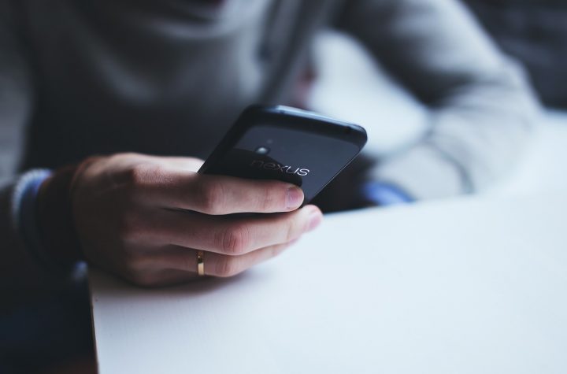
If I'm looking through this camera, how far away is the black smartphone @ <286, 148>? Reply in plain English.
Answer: The camera is separated from the black smartphone @ <286, 148> by 30.9 cm.
